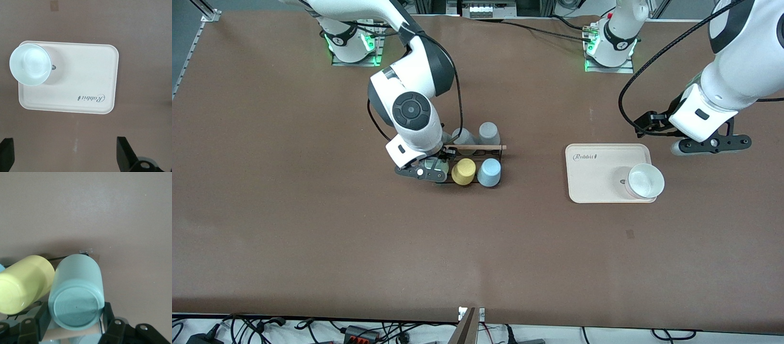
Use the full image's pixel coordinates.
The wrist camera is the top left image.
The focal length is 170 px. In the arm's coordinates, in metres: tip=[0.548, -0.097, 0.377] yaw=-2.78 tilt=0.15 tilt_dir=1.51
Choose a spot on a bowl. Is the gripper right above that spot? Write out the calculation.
Bowl: at (30, 63)
Spot straight below the gripper: (81, 67)
Error right in the picture: about -0.155 m
Error up in the picture: about 0.015 m
Picture right, in the arm's axes = (cos(yaw), sin(yaw)) = (cos(-2.78), sin(-2.78)) = (-0.935, -0.354)
Picture up, in the arm's axes = (-sin(yaw), cos(yaw)) = (0.354, -0.935)
Move = error right * picture right + error up * picture up = -0.155 * (-0.935, -0.354) + 0.015 * (0.354, -0.935) = (0.150, 0.041) m
Target = tip + move = (0.548, -0.097) + (0.150, 0.041) = (0.698, -0.056) m
Length of the move = sqrt(0.150^2 + 0.041^2) = 0.156 m
Lined up (within 0.02 m)? 0.156 >= 0.02, so no
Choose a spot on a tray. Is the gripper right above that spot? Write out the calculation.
Tray: at (84, 77)
Spot straight below the gripper: (81, 67)
Error right in the picture: about 0.011 m
Error up in the picture: about -0.034 m
Picture right, in the arm's axes = (cos(yaw), sin(yaw)) = (cos(-2.78), sin(-2.78)) = (-0.935, -0.354)
Picture up, in the arm's axes = (-sin(yaw), cos(yaw)) = (0.354, -0.935)
Move = error right * picture right + error up * picture up = 0.011 * (-0.935, -0.354) + (-0.034) * (0.354, -0.935) = (-0.022, 0.028) m
Target = tip + move = (0.548, -0.097) + (-0.022, 0.028) = (0.526, -0.069) m
Length of the move = sqrt((-0.022)^2 + 0.028^2) = 0.036 m
Lined up (within 0.02 m)? 0.036 >= 0.02, so no
